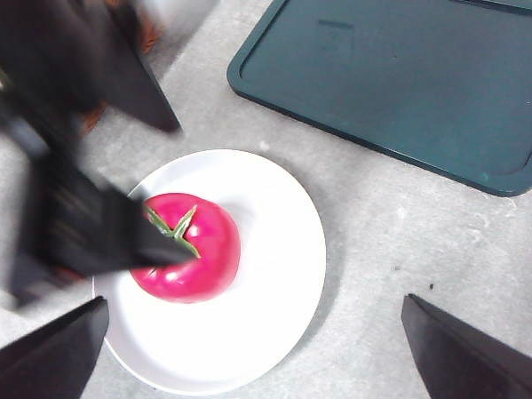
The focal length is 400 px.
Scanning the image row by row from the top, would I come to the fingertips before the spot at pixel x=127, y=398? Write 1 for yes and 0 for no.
1
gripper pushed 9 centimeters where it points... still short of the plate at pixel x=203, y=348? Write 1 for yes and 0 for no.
1
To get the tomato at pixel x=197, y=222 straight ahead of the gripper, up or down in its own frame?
Down
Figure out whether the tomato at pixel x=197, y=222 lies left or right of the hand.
Left
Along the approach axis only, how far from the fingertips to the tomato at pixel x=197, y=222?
Approx. 13.7 centimeters
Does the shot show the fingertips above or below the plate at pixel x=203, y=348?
Above
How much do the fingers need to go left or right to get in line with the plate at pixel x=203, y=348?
3.8 centimeters to the left
